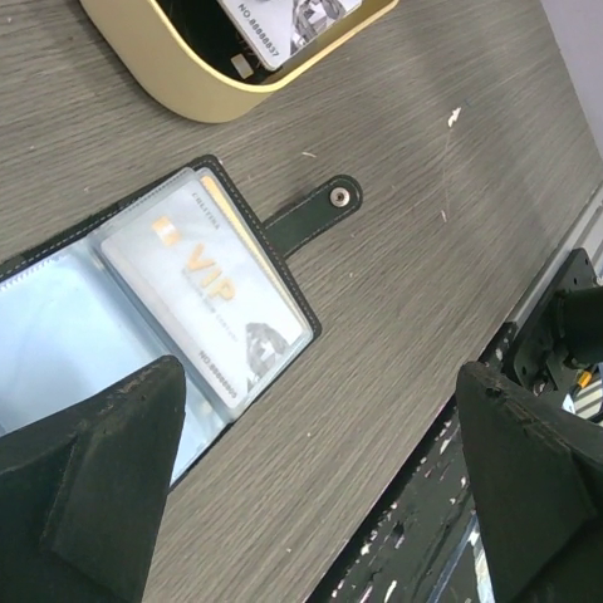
Hit the white credit card at pixel (x=177, y=245) sideways toward the nearest side edge of the frame. Which way is that, right or left?
=> left
Should a rope on the beige tray at pixel (x=189, y=87) be pulled rightwards to centre it in the frame?
=> yes
